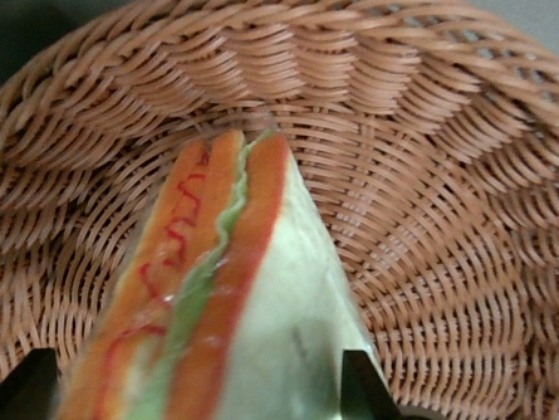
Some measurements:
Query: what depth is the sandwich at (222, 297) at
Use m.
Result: 0.137
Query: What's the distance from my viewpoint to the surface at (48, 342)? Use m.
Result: 0.222
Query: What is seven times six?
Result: Seven times six is forty-two.
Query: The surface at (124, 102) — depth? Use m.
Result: 0.174
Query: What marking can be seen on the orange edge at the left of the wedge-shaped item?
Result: There is a squiggly red line on it.
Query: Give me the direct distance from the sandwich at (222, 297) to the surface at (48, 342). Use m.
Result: 0.131
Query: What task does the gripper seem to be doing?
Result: Picking up or placing a toy sandwich
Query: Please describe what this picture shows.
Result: A wedge-shaped toy sandwich with orange, green and whitish parts sits between dark gripper fingers over a brown wicker basket.
